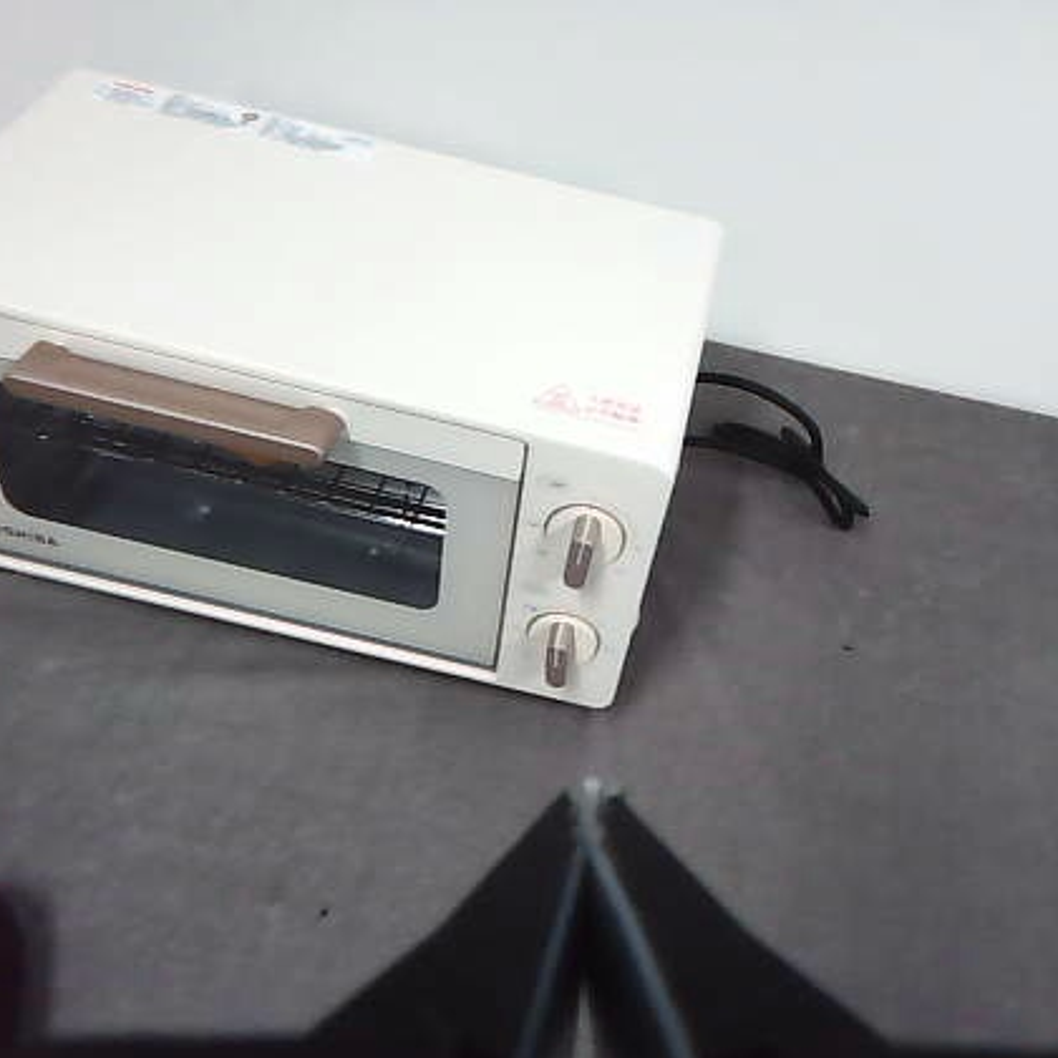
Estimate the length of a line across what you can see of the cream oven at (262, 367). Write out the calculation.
Real size ~ 26.9 cm
Endpoints: (204, 613), (319, 127)
Apparent size = sqrt((319 - 204)**2 + (613 - 127)**2) = 499 px
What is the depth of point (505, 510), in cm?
51.2
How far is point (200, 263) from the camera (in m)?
0.52
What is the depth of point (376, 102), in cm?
80.3
